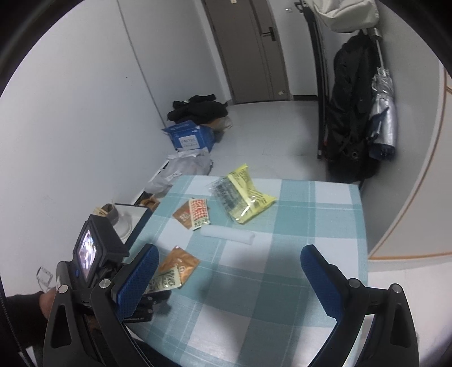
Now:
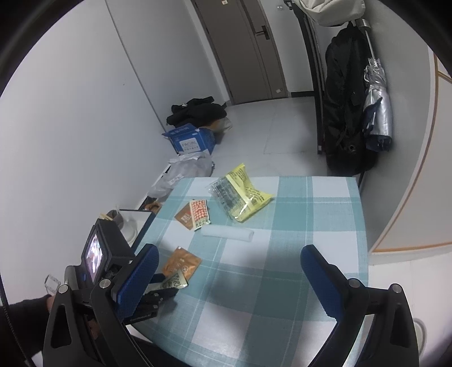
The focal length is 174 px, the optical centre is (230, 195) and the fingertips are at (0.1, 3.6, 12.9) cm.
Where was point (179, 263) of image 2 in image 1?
[176, 263]
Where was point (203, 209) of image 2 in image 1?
[202, 208]
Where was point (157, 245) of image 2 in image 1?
[154, 243]
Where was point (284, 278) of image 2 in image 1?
[284, 282]
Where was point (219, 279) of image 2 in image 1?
[218, 282]
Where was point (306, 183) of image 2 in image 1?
[308, 188]
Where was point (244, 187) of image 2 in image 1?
[247, 189]
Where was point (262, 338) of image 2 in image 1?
[261, 342]
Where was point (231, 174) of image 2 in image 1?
[233, 175]
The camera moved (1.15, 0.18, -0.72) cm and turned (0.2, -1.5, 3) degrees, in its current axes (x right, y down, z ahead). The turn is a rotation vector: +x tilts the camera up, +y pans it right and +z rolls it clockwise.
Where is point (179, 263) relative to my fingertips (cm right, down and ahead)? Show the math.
Match in image 1: (176, 263)
Lens distortion: small
Without the rotation = (176, 263) rotated by (-0.2, 1.5, -3) degrees = (184, 266)
Disparity in x = 184 - 179 = 5 px, too small to triangulate
Depth by eye ~ 27.7 cm
Right of the camera ~ -8.8 cm
Down from the camera ~ 11.8 cm
From the fingertips = (right, down, depth) - fingertips = (-8.8, 11.8, 27.7) - (0.1, 3.6, 12.9) = (-8.9, 8.2, 14.8) cm
Would closing now pinch that exact spot? no
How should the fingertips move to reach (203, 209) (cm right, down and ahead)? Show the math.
Match in image 1: (202, 208)
Lens distortion: small
Without the rotation = (202, 208) rotated by (-0.2, 1.5, -3) degrees = (207, 210)
Disparity in x = 207 - 203 = 4 px, too small to triangulate
Depth by eye ~ 34.6 cm
Right of the camera = (x - centre x) * depth / focal length = (203 - 230) * 34.6 / 174 = -5.4 cm
Down from the camera = (y - centre y) * depth / focal length = (209 - 195) * 34.6 / 174 = 2.8 cm
From the fingertips = (right, down, depth) - fingertips = (-5.4, 2.8, 34.6) - (0.1, 3.6, 12.9) = (-5.5, -0.8, 21.7) cm
Would closing now pinch that exact spot? no
